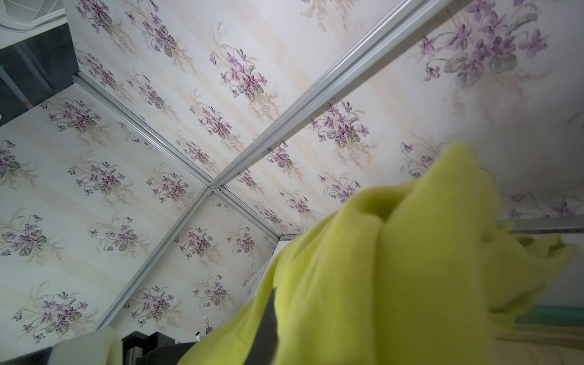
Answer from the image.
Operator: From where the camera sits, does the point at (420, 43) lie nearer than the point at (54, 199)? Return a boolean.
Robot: true
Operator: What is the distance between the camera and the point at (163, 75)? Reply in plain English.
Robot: The depth of the point at (163, 75) is 563 millimetres.
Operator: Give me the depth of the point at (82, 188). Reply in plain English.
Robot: The point at (82, 188) lies at roughly 681 millimetres from the camera.
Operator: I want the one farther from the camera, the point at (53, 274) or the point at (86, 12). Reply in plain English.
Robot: For the point at (53, 274) versus the point at (86, 12), the deeper object is the point at (53, 274).
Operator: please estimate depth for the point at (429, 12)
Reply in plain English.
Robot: From where the picture was taken, the point at (429, 12) is about 223 millimetres away.
